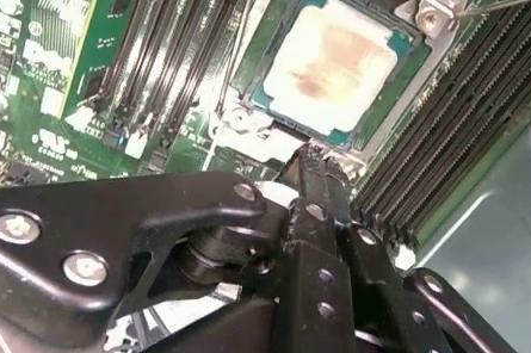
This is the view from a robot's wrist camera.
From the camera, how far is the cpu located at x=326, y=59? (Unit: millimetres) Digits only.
183
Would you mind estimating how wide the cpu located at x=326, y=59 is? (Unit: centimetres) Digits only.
4.8
